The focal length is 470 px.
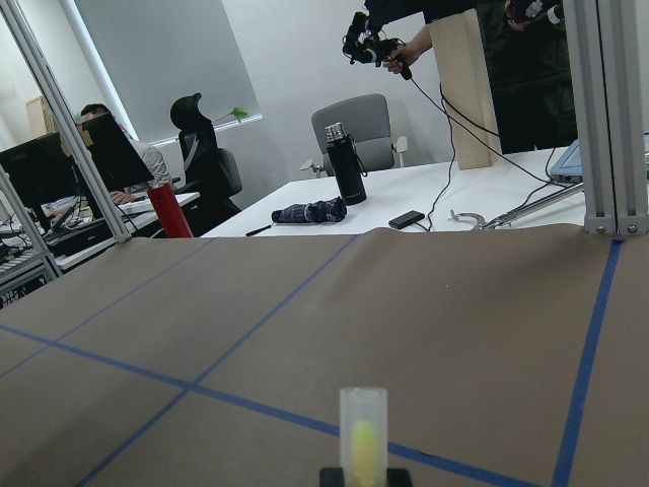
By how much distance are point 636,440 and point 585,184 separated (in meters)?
0.322

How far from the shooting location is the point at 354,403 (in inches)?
6.10

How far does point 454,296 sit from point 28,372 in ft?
2.180

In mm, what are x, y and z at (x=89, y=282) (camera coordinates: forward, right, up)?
(1083, -544, -95)

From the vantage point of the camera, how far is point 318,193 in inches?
60.02

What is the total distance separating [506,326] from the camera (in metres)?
0.482

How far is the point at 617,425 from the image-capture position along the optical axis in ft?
1.118

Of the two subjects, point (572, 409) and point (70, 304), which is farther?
point (70, 304)

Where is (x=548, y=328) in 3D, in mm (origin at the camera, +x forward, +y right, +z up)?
(459, 220, -85)

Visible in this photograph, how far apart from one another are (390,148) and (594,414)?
2.314 m

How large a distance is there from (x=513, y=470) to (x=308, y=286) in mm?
417

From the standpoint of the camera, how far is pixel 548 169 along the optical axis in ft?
3.609

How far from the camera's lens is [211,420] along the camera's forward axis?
494mm

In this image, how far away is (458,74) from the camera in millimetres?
1191

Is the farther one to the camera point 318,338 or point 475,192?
point 475,192

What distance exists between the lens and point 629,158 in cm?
51.8

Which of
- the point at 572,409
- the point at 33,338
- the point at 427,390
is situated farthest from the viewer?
the point at 33,338

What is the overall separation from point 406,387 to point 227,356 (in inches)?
10.00

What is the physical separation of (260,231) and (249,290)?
2.018 ft

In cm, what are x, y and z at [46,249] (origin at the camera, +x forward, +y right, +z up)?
(172.6, -102.9, -2.7)

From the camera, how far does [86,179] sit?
1.239 metres

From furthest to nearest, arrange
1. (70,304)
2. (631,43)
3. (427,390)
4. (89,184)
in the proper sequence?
(89,184) > (70,304) > (631,43) > (427,390)

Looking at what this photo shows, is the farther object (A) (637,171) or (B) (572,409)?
(A) (637,171)
